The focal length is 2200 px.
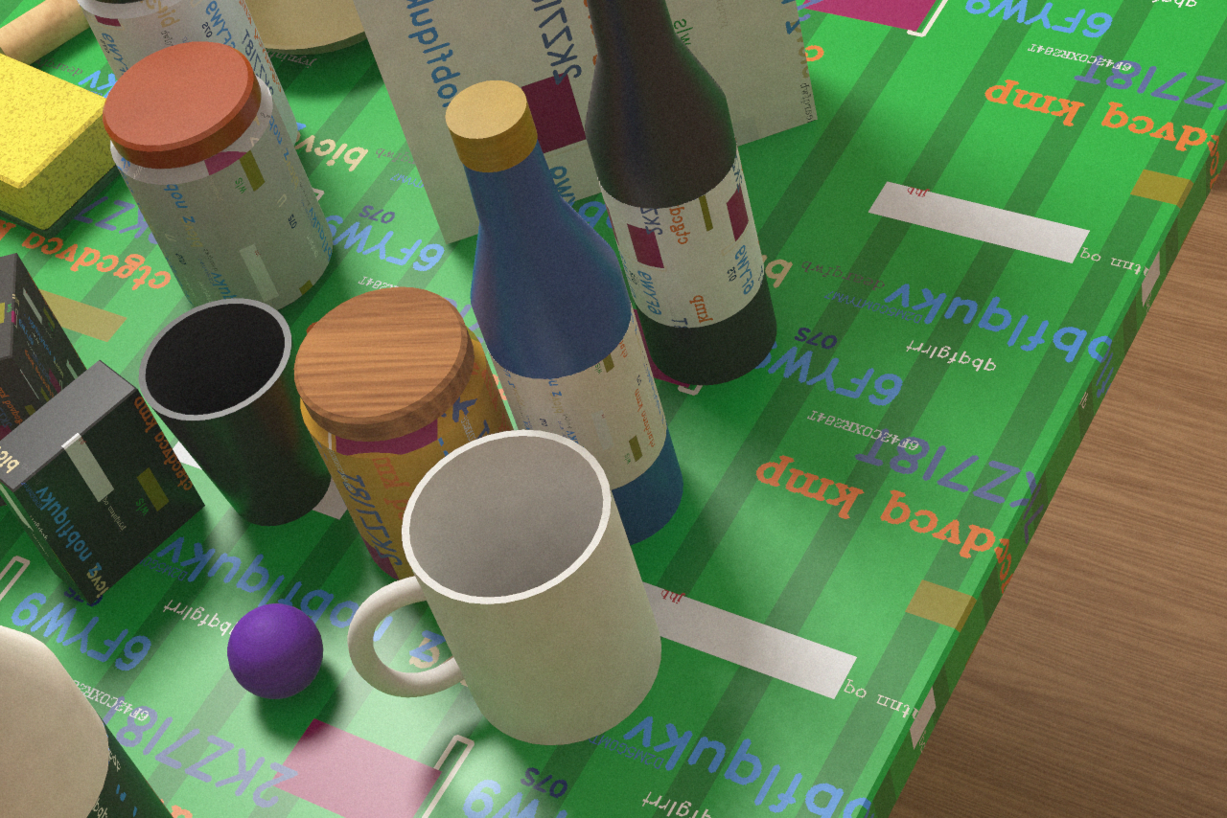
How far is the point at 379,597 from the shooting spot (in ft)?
2.76

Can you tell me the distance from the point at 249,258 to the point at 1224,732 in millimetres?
1137

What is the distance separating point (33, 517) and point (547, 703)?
9.52 inches

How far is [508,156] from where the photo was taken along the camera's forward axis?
2.588 feet

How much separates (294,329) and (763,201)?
0.771ft

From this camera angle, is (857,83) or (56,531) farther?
(857,83)

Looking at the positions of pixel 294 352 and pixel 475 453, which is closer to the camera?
pixel 475 453

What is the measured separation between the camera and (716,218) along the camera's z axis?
3.013 feet

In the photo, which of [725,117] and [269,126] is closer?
[725,117]

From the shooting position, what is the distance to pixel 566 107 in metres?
1.04

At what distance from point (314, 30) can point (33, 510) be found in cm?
37.9

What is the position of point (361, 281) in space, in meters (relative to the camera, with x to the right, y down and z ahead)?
(-0.123, -0.063, 1.080)

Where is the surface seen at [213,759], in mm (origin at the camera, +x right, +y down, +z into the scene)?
(-167, 146, 919)

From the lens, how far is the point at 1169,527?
201.7 cm

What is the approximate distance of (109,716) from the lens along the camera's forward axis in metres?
0.94

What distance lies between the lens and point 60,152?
1129 mm

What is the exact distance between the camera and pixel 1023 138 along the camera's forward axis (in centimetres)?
104.9
